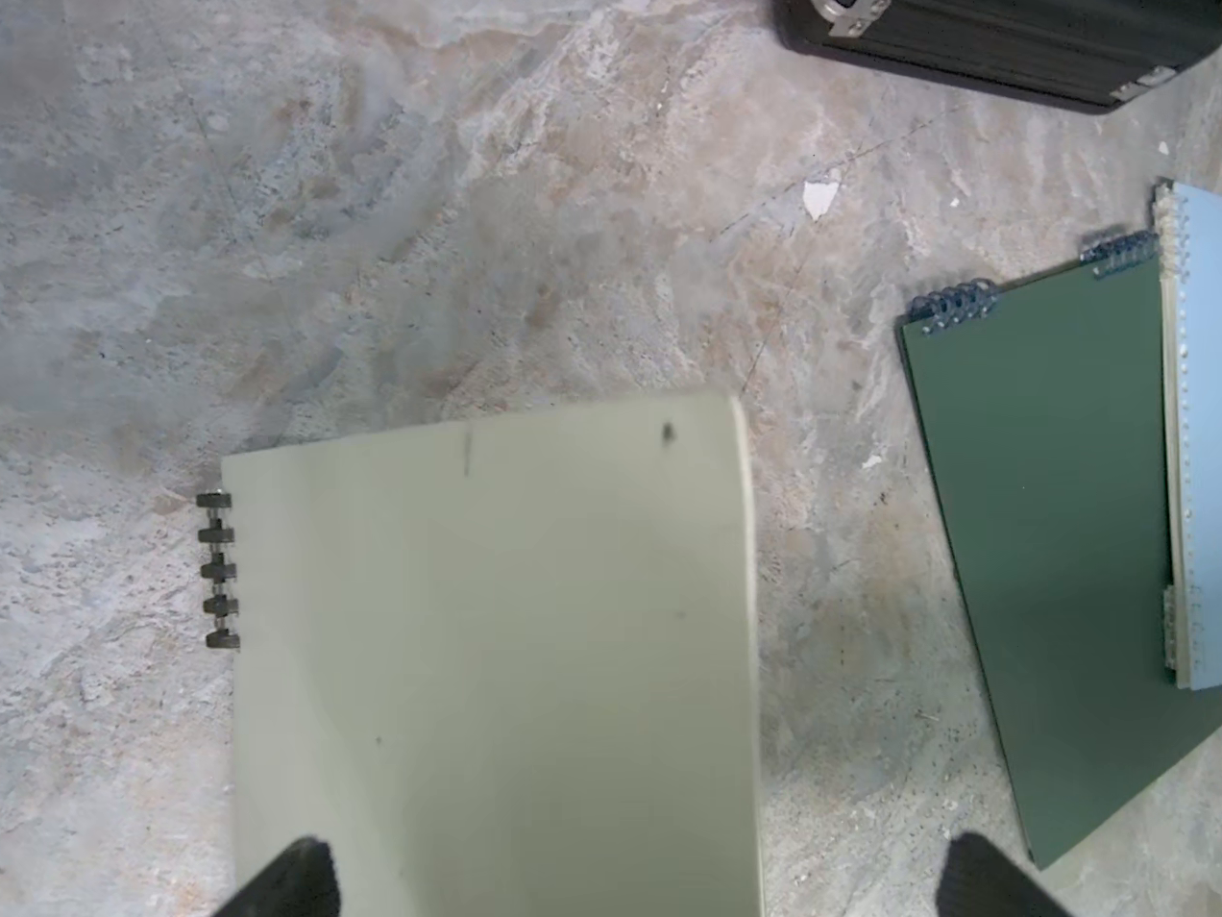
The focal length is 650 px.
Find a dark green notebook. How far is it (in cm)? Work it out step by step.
Location: (1036, 382)
Edges: (1025, 285), (1146, 786)
Apparent size = √((1146 - 1025)² + (786 - 285)²) = 515 px
Physical size ≈ 26.4 cm
Distance = focal length · physical size / apparent size = 650 · 26.4 / 515 = 33.3 cm
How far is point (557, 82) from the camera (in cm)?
24.5
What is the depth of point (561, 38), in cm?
24.5
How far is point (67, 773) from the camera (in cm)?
18.9
